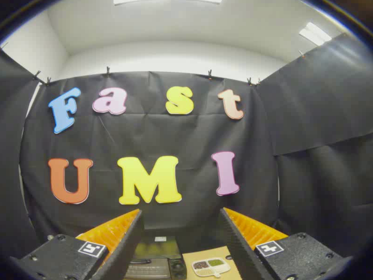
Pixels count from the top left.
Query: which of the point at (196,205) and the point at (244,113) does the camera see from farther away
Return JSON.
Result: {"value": "point at (244,113)"}
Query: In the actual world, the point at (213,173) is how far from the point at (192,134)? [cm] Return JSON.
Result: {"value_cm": 30.4}
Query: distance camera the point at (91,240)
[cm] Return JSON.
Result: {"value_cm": 6.3}
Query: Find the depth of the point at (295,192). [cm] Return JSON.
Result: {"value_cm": 72.7}
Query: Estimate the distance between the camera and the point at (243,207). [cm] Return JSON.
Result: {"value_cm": 80.8}
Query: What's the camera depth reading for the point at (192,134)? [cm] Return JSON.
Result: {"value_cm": 93.7}
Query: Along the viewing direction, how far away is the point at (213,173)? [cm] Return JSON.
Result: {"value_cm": 85.0}
